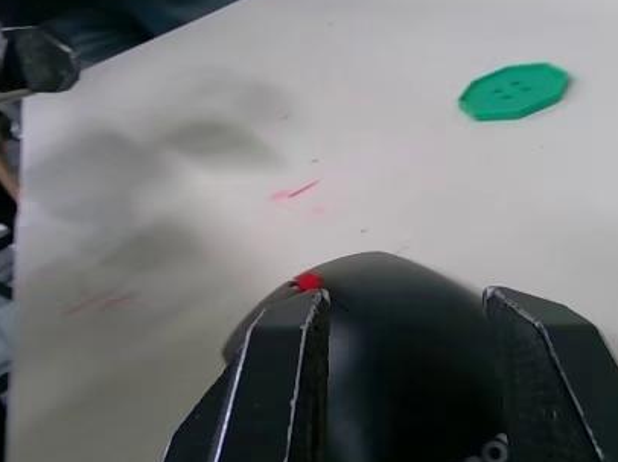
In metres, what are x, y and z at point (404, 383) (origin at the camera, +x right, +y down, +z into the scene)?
(0.019, 0.030, 0.114)

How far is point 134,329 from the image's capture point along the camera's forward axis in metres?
0.22

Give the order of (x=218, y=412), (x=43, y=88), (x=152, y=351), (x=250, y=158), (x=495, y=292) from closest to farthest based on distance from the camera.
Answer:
(x=218, y=412) < (x=495, y=292) < (x=152, y=351) < (x=43, y=88) < (x=250, y=158)

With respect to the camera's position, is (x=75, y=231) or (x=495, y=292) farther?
(x=75, y=231)

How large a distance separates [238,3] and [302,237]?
2.304 ft

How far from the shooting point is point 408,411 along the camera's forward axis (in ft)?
0.36

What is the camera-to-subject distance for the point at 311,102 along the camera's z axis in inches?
13.35

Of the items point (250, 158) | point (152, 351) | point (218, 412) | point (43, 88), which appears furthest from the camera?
point (250, 158)

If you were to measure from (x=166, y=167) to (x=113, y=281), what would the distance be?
0.10 m

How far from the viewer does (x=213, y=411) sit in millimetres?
66

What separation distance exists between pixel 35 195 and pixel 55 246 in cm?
10.2

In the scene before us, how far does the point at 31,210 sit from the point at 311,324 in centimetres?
34.0

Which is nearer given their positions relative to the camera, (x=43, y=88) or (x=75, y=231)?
(x=43, y=88)

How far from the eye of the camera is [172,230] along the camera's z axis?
10.79 inches

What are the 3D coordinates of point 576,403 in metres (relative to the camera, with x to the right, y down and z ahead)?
(0.029, 0.019, 0.062)

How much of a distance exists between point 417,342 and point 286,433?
0.219 feet

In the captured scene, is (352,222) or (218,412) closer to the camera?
(218,412)

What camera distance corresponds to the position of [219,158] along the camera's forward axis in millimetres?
323

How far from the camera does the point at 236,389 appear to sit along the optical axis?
0.219ft

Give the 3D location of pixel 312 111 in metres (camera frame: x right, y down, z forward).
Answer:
(0.002, -0.065, 0.328)

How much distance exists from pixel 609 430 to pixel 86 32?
957 mm

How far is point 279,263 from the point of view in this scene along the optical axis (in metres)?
0.22

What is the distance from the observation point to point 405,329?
0.416 ft
